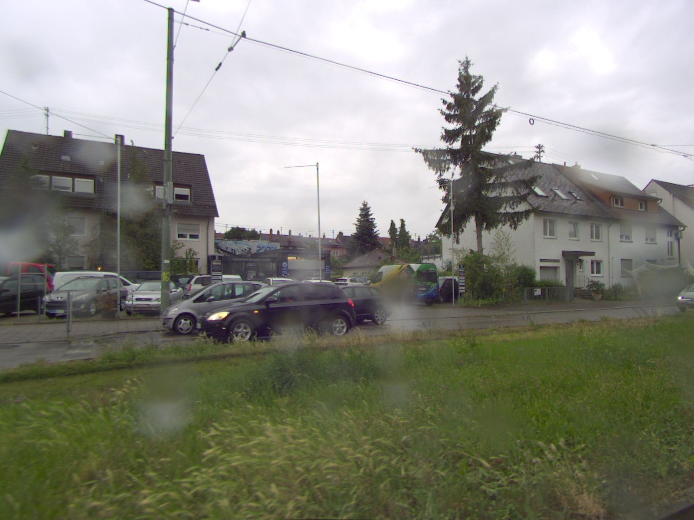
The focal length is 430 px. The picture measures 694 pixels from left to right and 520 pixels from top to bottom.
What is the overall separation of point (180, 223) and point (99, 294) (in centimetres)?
2125

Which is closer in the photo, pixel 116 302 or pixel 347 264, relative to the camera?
pixel 116 302

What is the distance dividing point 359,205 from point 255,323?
178 feet

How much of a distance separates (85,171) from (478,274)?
30320mm

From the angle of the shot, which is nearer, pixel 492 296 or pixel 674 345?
pixel 674 345

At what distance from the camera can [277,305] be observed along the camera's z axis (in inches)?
419

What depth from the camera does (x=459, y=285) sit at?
2526 cm

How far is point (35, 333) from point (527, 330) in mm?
13102

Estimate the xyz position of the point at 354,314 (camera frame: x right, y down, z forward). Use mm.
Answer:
(194, 1430, 11652)

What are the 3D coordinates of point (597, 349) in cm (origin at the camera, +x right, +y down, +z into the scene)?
(381, 133, 670)

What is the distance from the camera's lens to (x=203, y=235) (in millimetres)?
36967

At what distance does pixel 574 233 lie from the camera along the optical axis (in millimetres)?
34928

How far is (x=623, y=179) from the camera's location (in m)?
46.1

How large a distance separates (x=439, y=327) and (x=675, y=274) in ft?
128

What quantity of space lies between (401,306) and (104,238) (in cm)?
2264

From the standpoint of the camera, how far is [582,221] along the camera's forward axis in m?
35.3

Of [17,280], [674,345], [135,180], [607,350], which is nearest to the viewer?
[607,350]

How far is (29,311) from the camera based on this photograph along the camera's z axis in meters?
16.7

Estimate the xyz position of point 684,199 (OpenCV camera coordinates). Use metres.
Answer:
(37.22, -6.42, 49.05)

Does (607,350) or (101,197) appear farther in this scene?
(101,197)

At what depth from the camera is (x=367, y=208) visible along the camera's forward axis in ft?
208

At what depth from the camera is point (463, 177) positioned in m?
27.0

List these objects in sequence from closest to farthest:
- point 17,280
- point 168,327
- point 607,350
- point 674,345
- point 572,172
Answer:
point 607,350 → point 674,345 → point 168,327 → point 17,280 → point 572,172
